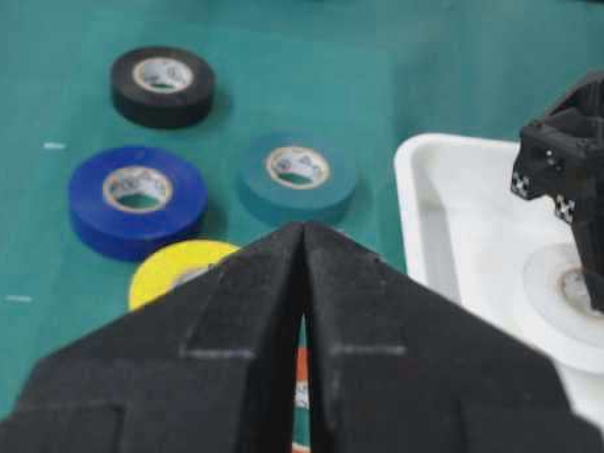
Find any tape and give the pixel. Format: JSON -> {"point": [588, 324]}
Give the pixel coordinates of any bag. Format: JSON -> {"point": null}
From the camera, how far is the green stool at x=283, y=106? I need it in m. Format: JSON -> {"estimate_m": null}
